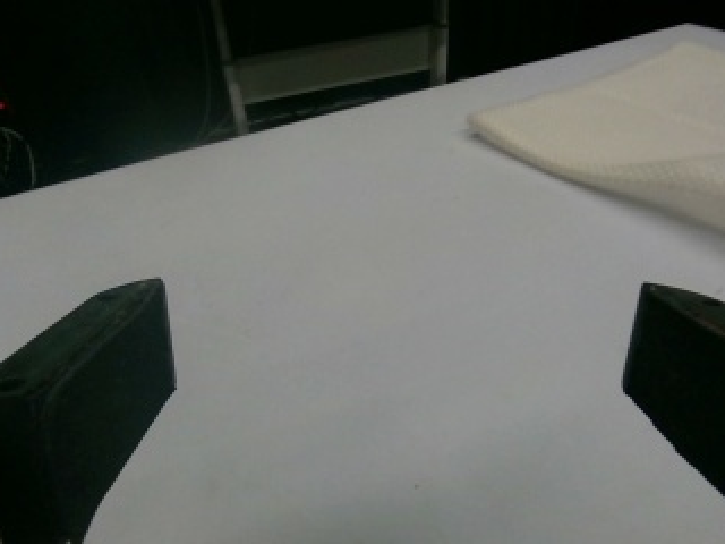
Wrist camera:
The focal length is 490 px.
Which sits closer to the camera, the point at (x=415, y=175) or the point at (x=497, y=289), in this frame?
Options: the point at (x=497, y=289) | the point at (x=415, y=175)
the point at (x=497, y=289)
Which sits closer to the camera, the point at (x=692, y=146) or the point at (x=408, y=295), in this frame?
Options: the point at (x=692, y=146) | the point at (x=408, y=295)
the point at (x=408, y=295)
Guess how far the point at (x=513, y=493) is from the lens.
Options: 18.2 cm | 27.2 cm
18.2 cm
Estimate the camera's range to the point at (x=578, y=522).
Options: 28.7 cm | 17.2 cm
17.2 cm
Please report the distance between the lens and the point at (x=689, y=483).
Options: 18.1 cm | 30.6 cm
18.1 cm
Distance from the point at (x=415, y=175) to the point at (x=408, y=295)?
Options: 19.3 cm | 29.4 cm | 12.6 cm | 8.3 cm
12.6 cm
Roughly how far is the point at (x=513, y=493) from the point at (x=689, y=483) in the actual scene?
Options: 6.4 cm | 9.7 cm | 14.6 cm | 22.0 cm
6.4 cm
